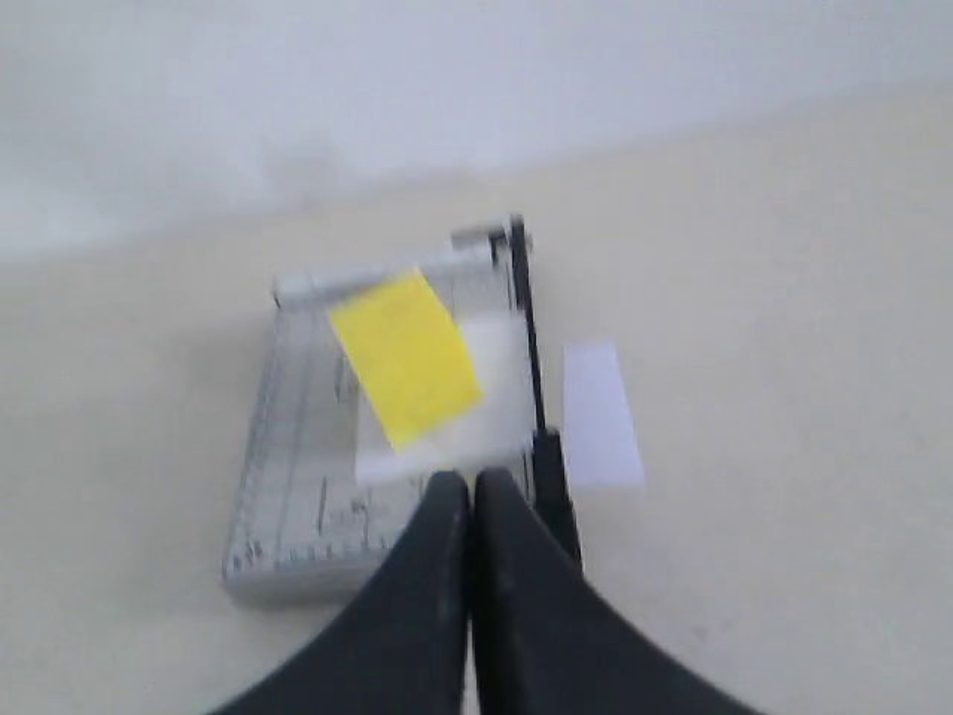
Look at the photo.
A grasp on the paper at (600, 450) requires a jaw opening of about 4.1 cm.
